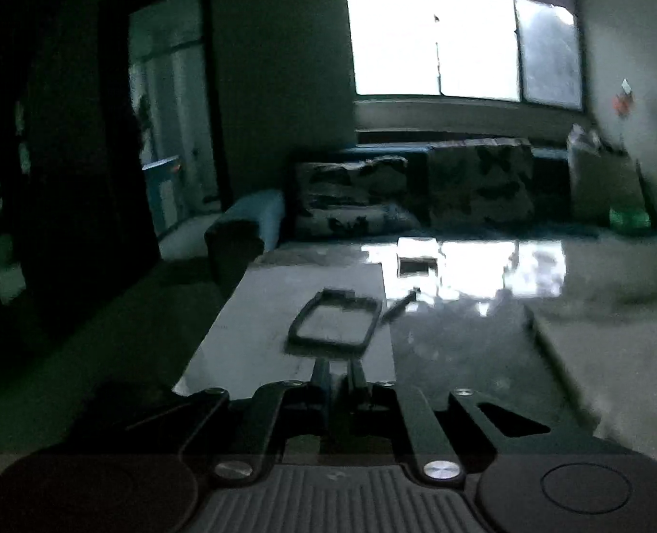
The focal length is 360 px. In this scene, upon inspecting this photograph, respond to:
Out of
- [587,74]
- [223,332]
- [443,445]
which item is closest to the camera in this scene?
[443,445]

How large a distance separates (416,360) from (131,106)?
2.588 m

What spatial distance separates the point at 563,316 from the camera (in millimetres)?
355

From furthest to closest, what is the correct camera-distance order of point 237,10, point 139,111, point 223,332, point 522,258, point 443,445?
point 139,111 > point 237,10 > point 522,258 > point 223,332 > point 443,445

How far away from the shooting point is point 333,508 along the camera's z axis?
49mm

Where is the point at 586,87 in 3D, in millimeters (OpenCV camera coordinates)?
(2171, -1562, 2145)

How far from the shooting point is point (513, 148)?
1.668 m

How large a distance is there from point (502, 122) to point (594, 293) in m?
2.384

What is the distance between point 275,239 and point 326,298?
105.4 cm

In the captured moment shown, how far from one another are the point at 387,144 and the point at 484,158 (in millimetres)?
600

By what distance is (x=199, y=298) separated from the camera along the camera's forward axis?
207.6 cm

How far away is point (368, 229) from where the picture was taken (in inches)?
64.00

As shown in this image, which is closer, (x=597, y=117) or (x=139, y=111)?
(x=597, y=117)

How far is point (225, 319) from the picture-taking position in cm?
42.3

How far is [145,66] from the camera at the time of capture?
121.89 inches

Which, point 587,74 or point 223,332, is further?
point 587,74

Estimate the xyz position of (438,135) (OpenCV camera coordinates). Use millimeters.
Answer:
(681, -824, 2045)

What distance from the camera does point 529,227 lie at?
5.191ft

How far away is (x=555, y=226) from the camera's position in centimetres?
157.4

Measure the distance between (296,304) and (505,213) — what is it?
1591mm

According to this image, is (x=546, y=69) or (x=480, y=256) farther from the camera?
(x=546, y=69)

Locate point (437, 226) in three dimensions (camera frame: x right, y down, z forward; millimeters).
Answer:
(531, -200, 1676)

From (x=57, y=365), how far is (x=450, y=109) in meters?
3.035
